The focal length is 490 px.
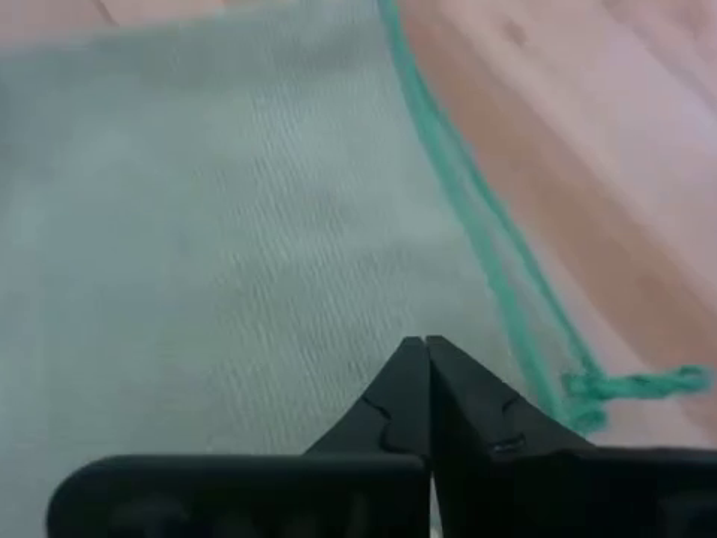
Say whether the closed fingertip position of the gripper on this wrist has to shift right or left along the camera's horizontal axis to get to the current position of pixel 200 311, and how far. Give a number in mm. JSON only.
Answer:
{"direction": "left", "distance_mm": 61}

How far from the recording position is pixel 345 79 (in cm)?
18.8

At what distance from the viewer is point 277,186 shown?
0.17 metres

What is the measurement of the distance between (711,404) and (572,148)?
0.10 meters

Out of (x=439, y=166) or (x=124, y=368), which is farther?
(x=439, y=166)

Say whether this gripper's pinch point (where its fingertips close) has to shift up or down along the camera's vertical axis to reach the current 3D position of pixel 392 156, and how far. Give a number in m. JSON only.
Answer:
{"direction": "up", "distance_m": 0.060}

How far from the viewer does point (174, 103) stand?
6.93 inches

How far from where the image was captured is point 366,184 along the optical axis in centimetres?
17.0

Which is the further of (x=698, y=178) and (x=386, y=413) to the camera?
(x=698, y=178)

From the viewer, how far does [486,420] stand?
6.7cm

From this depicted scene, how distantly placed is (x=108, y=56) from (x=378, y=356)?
0.487ft

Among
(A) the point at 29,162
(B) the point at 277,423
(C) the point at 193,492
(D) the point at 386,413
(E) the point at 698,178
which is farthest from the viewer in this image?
(E) the point at 698,178

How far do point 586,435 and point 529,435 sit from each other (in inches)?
3.83

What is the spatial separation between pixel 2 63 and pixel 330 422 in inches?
6.74

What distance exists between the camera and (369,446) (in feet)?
0.20

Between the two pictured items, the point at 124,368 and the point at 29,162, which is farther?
the point at 29,162

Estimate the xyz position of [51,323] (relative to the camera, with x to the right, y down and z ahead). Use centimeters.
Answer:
(-8.9, 1.6, 14.2)

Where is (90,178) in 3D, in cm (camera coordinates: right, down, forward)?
(-8.8, -3.0, 16.1)

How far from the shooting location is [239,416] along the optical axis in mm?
137

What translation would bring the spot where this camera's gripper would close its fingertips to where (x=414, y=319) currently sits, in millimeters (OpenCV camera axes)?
(4, -4, 44)

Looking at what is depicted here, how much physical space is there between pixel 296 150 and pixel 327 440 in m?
0.13

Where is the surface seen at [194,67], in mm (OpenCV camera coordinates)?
(-61, -75, 183)

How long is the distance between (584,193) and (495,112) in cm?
4.6

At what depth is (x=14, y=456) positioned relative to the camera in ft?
0.42

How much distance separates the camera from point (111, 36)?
185 mm

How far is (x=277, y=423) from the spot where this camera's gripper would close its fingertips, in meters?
0.05

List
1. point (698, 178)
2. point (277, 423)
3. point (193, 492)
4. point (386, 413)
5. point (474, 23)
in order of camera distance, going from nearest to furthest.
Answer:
point (193, 492), point (386, 413), point (277, 423), point (698, 178), point (474, 23)
